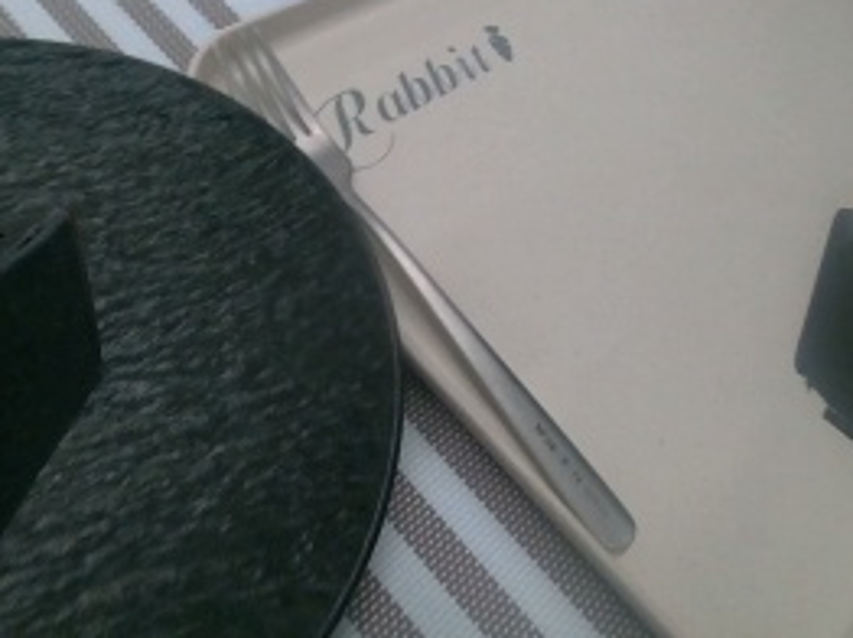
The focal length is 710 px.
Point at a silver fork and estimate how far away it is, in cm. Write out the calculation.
Pixel: (262, 86)
Edges: (226, 40), (621, 550)
Size in pixels = √((621 − 226)² + (550 − 40)²) = 645 px
Physical size ≈ 20.1 cm
Distance = focal length × physical size ÷ size in pixels = 710 × 20.1 ÷ 645 = 22.1 cm
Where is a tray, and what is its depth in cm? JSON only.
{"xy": [620, 86], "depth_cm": 27.5}
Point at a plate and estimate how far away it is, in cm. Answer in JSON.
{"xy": [170, 571], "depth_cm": 15.0}
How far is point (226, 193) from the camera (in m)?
0.20
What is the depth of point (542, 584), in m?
0.18
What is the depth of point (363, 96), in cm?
25.2
